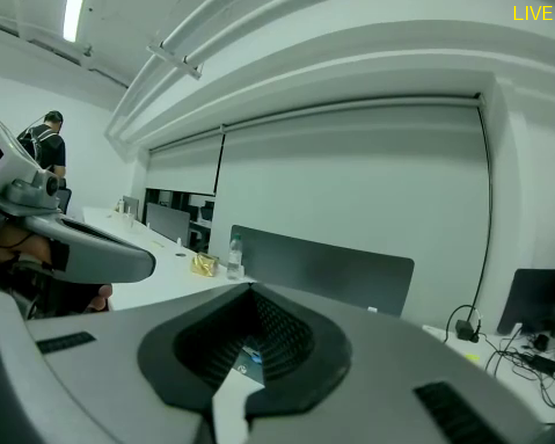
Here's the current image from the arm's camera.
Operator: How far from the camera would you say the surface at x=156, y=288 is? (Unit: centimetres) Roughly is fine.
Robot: 57
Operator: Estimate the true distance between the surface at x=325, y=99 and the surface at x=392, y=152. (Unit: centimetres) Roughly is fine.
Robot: 50
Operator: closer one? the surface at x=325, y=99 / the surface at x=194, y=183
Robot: surface at x=325, y=99
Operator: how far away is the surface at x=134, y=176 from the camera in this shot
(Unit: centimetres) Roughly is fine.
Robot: 206
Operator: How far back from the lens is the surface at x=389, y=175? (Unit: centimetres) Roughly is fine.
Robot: 79
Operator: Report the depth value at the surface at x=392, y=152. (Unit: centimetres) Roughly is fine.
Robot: 78
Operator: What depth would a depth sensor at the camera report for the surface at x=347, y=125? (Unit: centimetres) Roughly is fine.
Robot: 89
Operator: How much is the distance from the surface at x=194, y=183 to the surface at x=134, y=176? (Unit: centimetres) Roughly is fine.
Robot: 144
